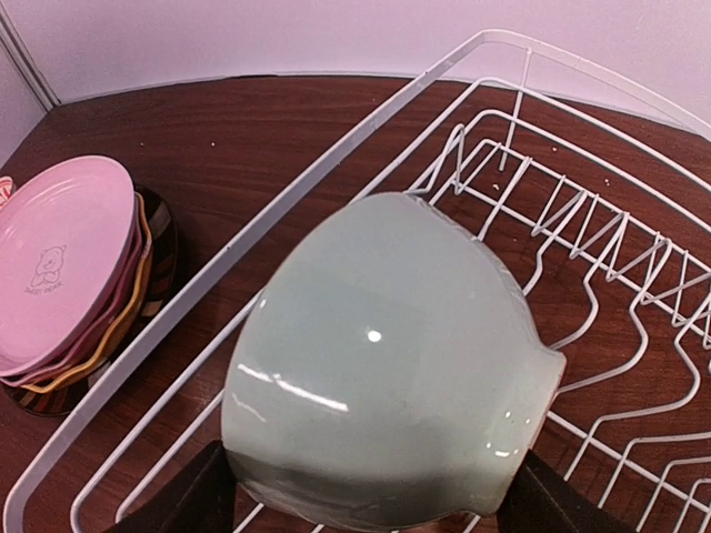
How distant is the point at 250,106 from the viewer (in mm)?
388

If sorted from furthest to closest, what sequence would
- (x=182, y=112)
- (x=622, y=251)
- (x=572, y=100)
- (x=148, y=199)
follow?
(x=182, y=112), (x=572, y=100), (x=148, y=199), (x=622, y=251)

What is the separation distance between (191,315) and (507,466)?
0.24 meters

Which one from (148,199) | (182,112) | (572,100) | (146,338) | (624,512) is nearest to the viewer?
(146,338)

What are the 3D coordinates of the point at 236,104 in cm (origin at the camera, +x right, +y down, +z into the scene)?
(-14.4, -18.4, 39.4)

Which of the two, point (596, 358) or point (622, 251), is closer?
point (596, 358)

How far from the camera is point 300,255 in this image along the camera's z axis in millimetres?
88

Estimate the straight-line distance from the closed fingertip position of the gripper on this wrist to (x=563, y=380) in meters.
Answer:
0.17

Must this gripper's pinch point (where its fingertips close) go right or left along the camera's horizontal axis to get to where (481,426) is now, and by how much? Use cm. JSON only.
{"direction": "right", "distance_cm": 2.6}

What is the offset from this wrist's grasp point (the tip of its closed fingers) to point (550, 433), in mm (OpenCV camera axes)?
(111, 46, 97)

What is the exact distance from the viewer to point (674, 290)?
0.698 feet

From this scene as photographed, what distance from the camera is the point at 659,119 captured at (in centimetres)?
34.2

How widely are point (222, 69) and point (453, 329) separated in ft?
1.71

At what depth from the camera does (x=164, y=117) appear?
40.6cm

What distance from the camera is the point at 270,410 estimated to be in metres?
0.08

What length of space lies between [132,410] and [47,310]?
98 millimetres

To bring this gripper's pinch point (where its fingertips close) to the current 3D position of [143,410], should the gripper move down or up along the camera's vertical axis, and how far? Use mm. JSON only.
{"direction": "down", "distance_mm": 47}

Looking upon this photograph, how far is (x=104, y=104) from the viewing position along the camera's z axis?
0.47 metres

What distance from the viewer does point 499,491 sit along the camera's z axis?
0.252 ft

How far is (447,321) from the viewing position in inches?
3.29

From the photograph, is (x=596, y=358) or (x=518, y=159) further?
(x=518, y=159)

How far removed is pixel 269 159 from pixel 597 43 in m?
0.38

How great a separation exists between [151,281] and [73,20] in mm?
528

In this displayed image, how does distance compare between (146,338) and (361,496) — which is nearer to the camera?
(361,496)

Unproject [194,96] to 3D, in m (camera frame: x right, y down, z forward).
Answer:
(-0.214, -0.217, 0.422)

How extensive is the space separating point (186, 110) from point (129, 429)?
1.200 ft

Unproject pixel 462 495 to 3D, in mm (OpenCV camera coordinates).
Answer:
(25, 57, 78)
